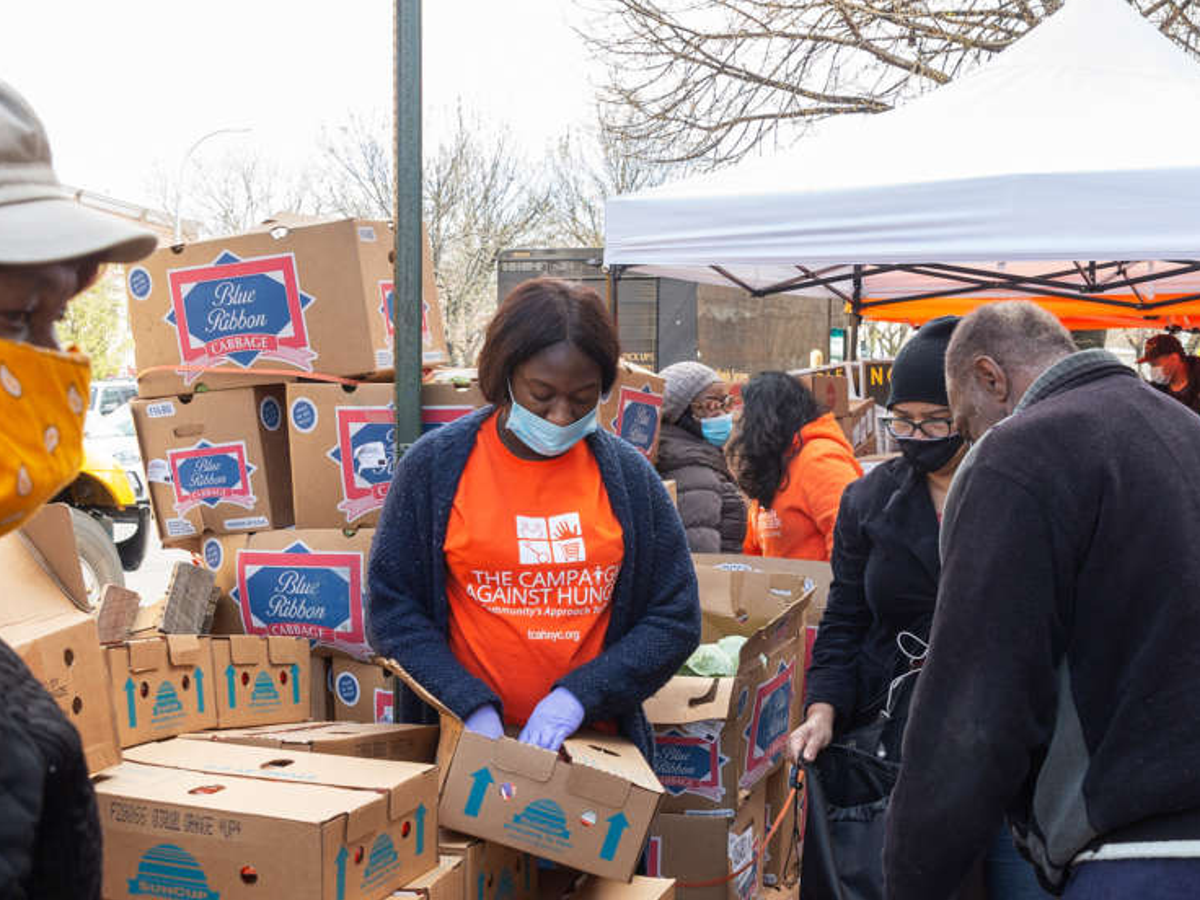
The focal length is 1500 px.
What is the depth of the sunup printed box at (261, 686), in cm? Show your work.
Edge pixels: (214, 679), (313, 679)
Physical size ≈ 23.8 cm
Size in the image = 313 - 214 = 99 px
Distance = focal length · physical size / size in the image = 1500 · 23.8 / 99 = 360.6 cm
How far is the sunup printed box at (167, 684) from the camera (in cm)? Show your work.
Edge pixels: (157, 634), (157, 740)
Physical size ≈ 22.9 cm
Size in the image = 740 - 634 = 106 px
Distance = focal length · physical size / size in the image = 1500 · 22.9 / 106 = 324.1 cm
